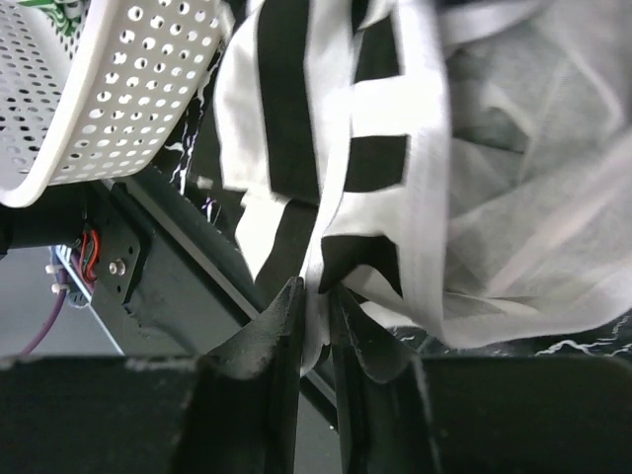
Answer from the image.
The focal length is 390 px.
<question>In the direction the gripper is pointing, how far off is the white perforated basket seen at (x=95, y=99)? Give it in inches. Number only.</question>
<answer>4.0</answer>
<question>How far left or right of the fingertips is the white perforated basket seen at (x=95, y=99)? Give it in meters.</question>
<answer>0.113 to the left</answer>
